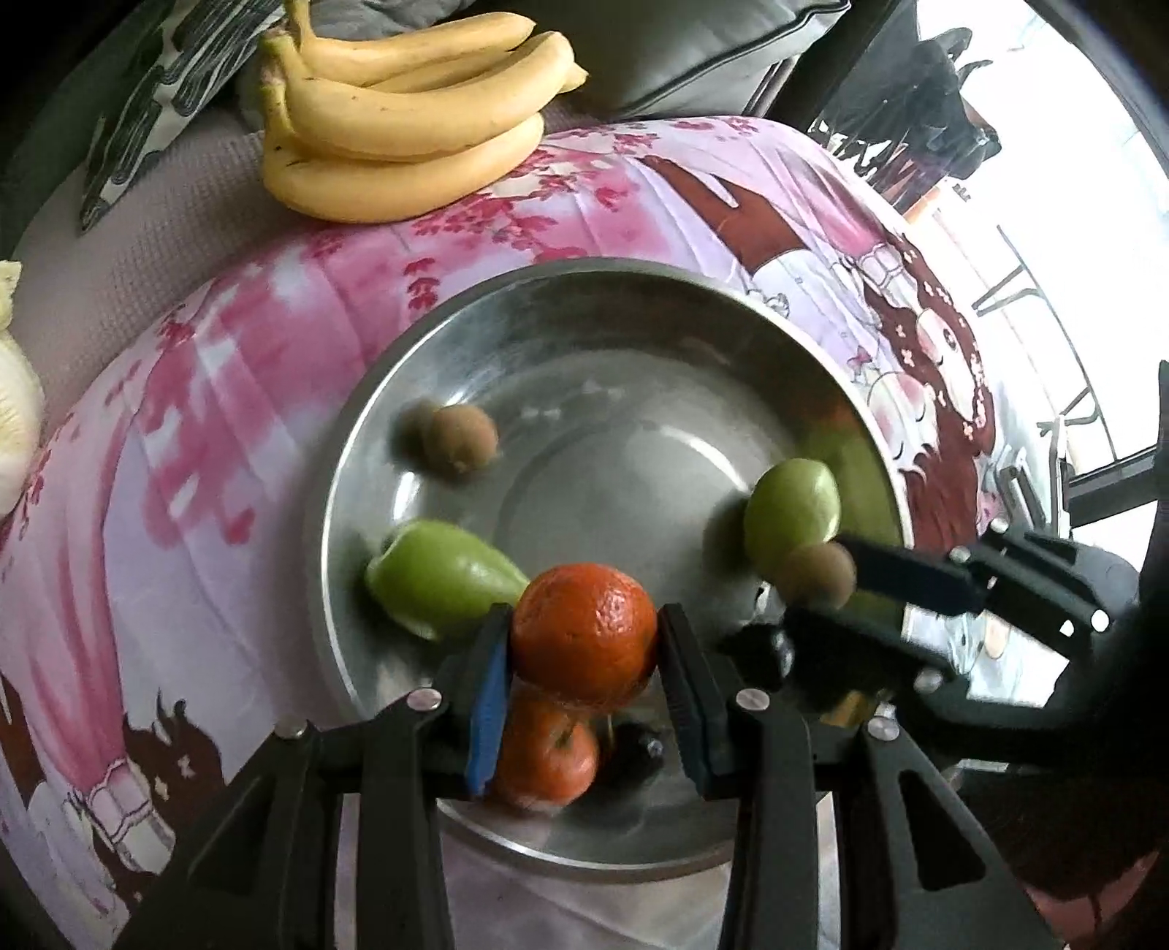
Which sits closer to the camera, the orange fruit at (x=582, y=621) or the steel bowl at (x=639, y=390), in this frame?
Pretty sure it's the orange fruit.

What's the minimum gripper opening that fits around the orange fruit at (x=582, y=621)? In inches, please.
Looks like 1.4in.

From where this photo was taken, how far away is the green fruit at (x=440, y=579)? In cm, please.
Estimated at 12.6cm.

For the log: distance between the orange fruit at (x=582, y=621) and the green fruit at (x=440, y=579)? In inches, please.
approx 1.9in

